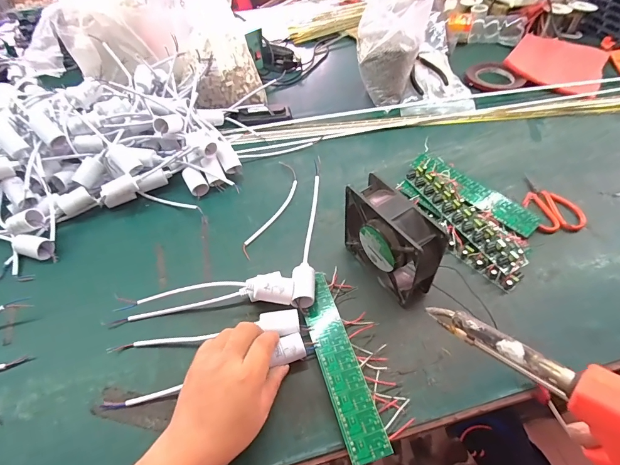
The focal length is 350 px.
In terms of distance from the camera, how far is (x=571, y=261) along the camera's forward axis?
1.505 feet

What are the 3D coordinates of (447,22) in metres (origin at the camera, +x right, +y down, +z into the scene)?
(0.332, -0.506, 0.846)

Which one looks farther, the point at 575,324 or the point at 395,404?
the point at 575,324

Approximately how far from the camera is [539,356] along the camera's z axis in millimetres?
229

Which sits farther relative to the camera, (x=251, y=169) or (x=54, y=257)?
(x=251, y=169)

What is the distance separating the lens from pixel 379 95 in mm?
698

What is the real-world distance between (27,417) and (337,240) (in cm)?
39.4

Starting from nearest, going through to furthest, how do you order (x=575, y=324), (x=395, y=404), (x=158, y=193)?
1. (x=395, y=404)
2. (x=575, y=324)
3. (x=158, y=193)

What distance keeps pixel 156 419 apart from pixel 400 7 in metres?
0.742

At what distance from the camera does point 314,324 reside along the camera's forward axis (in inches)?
15.78

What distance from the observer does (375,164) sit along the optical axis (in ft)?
1.966

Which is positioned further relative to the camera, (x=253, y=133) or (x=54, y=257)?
(x=253, y=133)

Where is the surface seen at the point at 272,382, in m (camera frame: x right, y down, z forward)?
(-0.038, 0.149, 0.349)

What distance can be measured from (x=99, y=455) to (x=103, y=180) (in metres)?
0.385

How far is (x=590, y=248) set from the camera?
46.7 cm

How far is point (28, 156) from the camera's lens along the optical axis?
50.9 cm

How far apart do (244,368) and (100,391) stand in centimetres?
17.5

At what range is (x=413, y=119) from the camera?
0.670 metres

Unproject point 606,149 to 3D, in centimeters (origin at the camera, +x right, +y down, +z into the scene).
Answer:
(50.7, -14.2, 59.8)

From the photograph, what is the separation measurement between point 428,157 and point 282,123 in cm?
27.8

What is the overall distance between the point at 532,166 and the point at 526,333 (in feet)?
1.010

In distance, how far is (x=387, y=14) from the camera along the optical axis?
0.653 metres

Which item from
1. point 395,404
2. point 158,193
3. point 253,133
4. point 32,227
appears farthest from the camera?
point 253,133
